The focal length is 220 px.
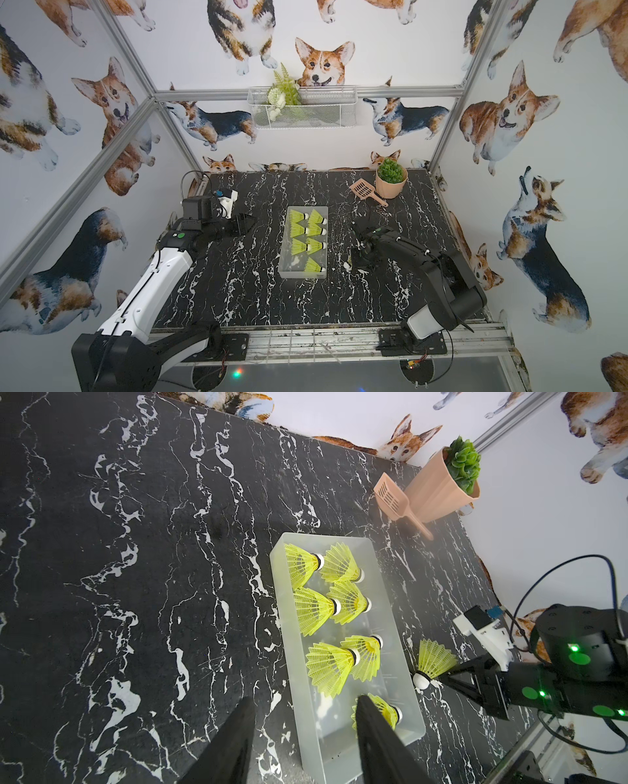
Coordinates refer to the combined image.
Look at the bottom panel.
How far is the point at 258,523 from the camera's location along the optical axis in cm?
35.6

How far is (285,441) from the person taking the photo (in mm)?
447

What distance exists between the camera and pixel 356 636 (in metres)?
0.327

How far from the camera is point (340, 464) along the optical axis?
1.662 ft

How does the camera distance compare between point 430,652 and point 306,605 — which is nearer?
point 306,605

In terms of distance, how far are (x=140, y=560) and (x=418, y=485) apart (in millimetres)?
578

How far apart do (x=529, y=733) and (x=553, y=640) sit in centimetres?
44.5

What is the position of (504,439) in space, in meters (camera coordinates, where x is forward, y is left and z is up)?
(0.646, -0.586, 0.399)

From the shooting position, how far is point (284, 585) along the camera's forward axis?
30.1cm

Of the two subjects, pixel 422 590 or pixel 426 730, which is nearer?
pixel 426 730

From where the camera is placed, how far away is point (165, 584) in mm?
268

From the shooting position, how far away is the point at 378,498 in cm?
50.3

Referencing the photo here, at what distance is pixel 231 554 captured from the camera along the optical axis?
31.8cm

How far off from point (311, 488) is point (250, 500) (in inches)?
5.42

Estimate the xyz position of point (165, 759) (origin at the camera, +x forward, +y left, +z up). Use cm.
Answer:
(21.9, 14.1, -16.5)

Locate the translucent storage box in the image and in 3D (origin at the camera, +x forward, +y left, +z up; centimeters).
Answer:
(294, 690), at (28.4, 1.6, -13.0)

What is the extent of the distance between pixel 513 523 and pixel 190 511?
0.838m

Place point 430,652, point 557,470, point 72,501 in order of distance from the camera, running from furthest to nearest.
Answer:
point 557,470, point 430,652, point 72,501
